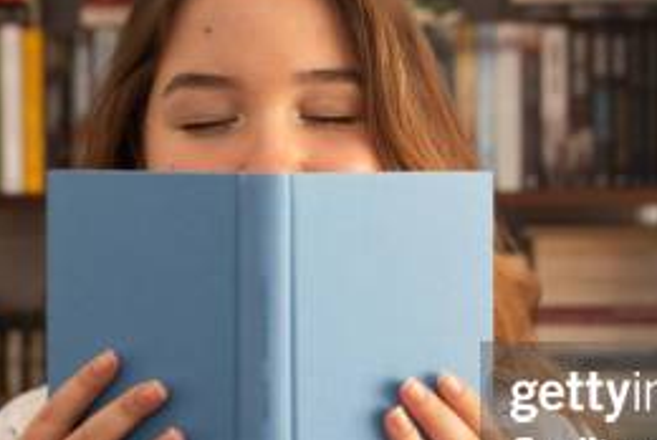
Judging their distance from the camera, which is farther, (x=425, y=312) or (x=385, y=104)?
(x=385, y=104)

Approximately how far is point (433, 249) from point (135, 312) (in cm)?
18

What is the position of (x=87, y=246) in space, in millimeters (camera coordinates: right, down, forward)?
(-142, 16, 816)

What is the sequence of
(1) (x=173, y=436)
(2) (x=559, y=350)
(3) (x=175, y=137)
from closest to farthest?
(1) (x=173, y=436) < (3) (x=175, y=137) < (2) (x=559, y=350)

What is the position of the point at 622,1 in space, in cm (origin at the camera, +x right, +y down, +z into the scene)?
(39, -29, 184)

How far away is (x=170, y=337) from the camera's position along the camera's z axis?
2.58ft

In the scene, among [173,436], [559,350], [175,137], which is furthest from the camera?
[559,350]

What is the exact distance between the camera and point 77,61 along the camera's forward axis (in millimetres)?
1859

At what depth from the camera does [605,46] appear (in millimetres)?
1830

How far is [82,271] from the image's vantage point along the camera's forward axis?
0.82 metres

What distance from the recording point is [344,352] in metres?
0.78

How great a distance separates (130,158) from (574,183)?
86 cm

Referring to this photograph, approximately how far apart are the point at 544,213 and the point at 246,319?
4.23 feet

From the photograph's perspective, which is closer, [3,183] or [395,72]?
[395,72]

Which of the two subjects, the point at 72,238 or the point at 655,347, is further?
the point at 655,347

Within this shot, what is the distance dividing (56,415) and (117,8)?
1128mm

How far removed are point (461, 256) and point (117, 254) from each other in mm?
201

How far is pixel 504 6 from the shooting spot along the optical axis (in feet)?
6.52

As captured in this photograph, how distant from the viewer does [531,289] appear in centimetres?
157

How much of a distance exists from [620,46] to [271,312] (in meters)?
1.18

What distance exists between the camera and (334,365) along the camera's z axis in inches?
30.7

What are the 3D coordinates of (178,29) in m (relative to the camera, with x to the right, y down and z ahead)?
(-0.11, -0.14, 1.01)

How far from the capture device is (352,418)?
79 centimetres
